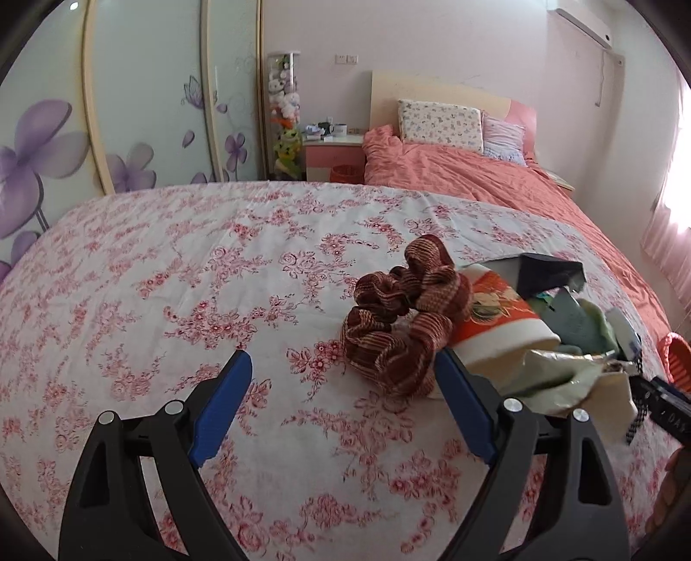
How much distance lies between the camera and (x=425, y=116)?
1.591m

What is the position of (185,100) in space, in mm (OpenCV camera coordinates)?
(-776, -888, 900)

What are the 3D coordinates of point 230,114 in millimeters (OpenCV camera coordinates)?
(-724, -1071, 1341)

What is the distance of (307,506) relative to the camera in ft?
0.324

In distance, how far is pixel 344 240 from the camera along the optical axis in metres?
0.271

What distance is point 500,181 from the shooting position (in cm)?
129.1

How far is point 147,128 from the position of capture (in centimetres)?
72.1

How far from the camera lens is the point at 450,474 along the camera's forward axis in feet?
0.363

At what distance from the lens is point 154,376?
14.4cm

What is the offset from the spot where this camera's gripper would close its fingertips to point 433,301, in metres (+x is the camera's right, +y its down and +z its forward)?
(0.047, -0.024, 0.004)

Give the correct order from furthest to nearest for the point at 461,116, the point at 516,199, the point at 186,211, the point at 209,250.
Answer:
1. the point at 461,116
2. the point at 516,199
3. the point at 186,211
4. the point at 209,250

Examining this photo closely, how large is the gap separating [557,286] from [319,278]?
196 millimetres

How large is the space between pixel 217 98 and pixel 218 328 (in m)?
1.585

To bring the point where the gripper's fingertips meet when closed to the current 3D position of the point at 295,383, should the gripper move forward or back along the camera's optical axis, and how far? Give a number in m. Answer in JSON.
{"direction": "forward", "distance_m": 0.024}

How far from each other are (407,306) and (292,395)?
0.088m

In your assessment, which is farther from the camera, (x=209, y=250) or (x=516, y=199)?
(x=516, y=199)

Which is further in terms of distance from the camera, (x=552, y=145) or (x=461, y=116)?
(x=552, y=145)

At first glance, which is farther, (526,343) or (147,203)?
(147,203)

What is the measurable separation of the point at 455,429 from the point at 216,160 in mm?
1638

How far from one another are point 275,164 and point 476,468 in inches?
89.72

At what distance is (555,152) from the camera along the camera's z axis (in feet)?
5.864

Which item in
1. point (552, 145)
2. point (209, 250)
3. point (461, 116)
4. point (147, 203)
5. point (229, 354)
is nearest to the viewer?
point (229, 354)

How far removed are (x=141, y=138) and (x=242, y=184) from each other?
815 millimetres

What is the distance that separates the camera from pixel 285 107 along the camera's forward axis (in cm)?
165.2

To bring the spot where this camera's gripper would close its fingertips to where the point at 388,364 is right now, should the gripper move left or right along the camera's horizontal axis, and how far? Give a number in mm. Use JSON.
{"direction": "right", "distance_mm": 24}

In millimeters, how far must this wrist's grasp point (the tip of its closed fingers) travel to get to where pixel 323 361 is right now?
42

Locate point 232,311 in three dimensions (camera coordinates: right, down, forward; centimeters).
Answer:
(-8.7, 2.3, 19.5)
